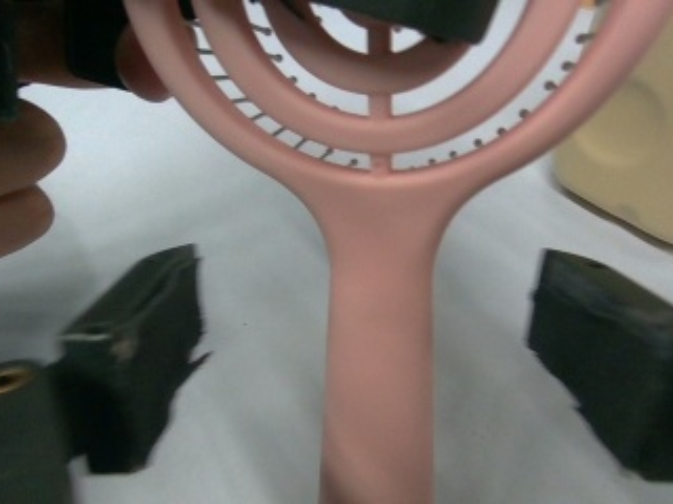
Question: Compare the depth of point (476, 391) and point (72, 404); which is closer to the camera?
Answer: point (72, 404)

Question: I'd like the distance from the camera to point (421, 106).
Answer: 11.6 inches

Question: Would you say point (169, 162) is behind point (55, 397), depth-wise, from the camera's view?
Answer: yes

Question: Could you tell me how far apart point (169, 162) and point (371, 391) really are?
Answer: 9.8 inches

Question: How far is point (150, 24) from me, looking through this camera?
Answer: 2.9 inches

